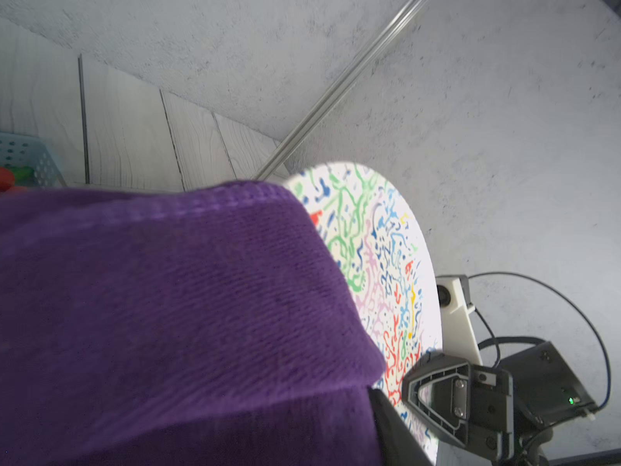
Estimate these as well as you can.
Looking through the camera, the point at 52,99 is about 41.5 centimetres away.
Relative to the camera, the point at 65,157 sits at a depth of 49.0 centimetres.
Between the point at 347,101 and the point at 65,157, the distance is 65.1 centimetres.
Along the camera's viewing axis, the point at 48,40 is 36.6 centimetres out.
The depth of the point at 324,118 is 77.6 centimetres.
